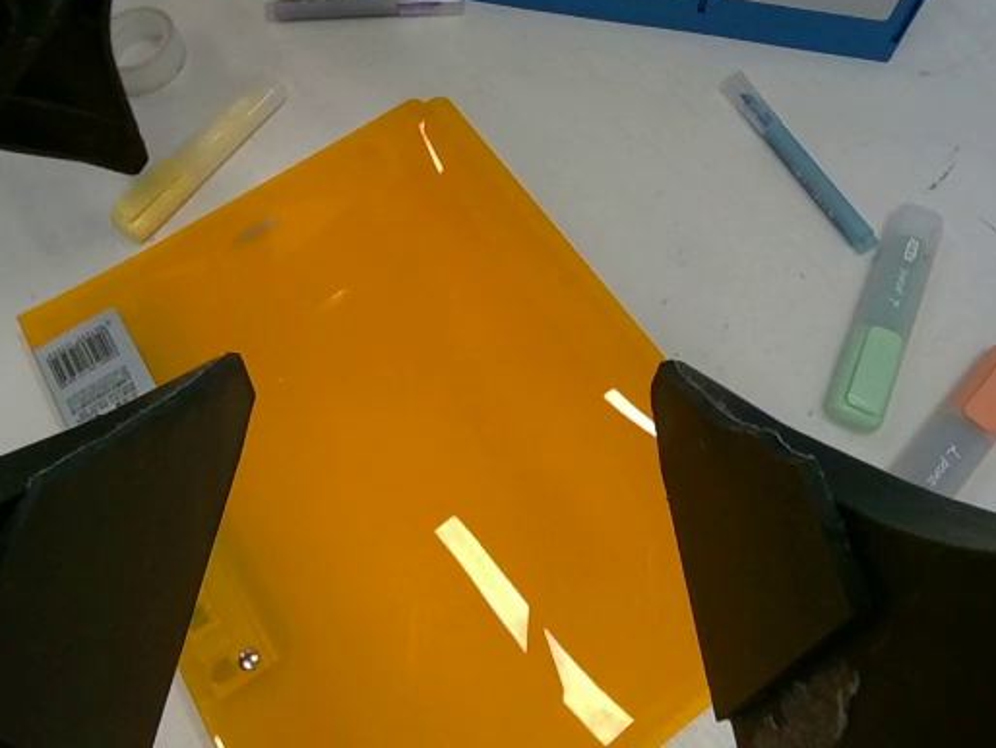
**Question:** quick check: the orange highlighter seen at (x=977, y=413) left or right of the tool tip
**Answer:** Right, that's it.

**Question:** Advance the TCP 60 millimeters along its approach direction: would it remain short of the green highlighter seen at (x=865, y=374)? Answer yes or no.
**Answer:** yes

**Question:** The distance from the gripper fingertips to the orange folder is what?
**Answer:** Around 193 millimeters to the orange folder.

**Question:** The gripper needs to line up with the blue-grey pen seen at (x=737, y=88); what side-to-side move does that take?
**Answer:** Best guess: 146 millimeters to the right.

**Question:** Along the line the hand is pointing, how far ahead of the fingertips does the blue-grey pen seen at (x=737, y=88) lie?
**Answer:** The blue-grey pen seen at (x=737, y=88) is 271 millimeters ahead.

